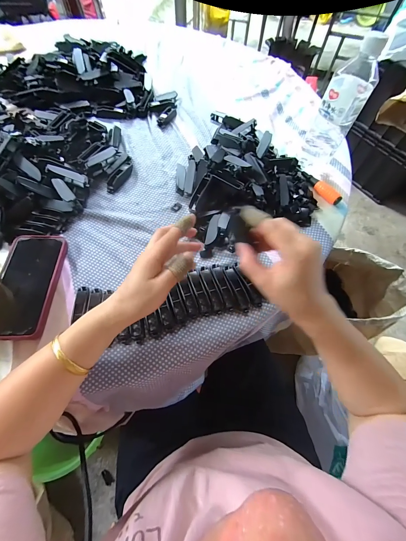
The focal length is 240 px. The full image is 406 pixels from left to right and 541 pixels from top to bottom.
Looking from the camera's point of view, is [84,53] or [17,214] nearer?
[17,214]

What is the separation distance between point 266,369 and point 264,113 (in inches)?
25.93

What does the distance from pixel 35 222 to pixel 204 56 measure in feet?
2.48

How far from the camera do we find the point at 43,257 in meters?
0.37

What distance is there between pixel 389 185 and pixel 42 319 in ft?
6.78

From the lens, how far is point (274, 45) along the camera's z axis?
2.00 metres

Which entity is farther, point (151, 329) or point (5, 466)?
point (151, 329)

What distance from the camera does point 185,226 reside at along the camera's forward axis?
281mm

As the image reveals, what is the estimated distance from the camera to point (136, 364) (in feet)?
1.03

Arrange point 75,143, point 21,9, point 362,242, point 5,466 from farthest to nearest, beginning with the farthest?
1. point 21,9
2. point 362,242
3. point 75,143
4. point 5,466

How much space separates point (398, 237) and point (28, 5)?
9.746ft

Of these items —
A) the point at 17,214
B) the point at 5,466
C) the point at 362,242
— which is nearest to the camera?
the point at 5,466

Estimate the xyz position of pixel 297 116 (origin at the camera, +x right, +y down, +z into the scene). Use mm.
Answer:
(238, -389, 616)

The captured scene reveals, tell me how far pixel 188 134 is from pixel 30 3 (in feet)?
7.45

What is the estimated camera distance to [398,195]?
5.485 ft

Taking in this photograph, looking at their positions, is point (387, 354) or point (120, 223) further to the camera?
point (387, 354)

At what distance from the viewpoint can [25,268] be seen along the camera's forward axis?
358 millimetres

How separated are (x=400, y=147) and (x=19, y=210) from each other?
186.9 centimetres

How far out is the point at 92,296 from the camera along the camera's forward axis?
0.35 metres

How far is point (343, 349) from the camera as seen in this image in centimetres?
27.7

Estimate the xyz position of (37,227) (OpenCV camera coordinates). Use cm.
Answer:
(-26.8, -6.9, 39.5)

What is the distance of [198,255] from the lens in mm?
400

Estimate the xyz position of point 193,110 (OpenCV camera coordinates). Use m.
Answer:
(-0.024, -0.393, 0.599)
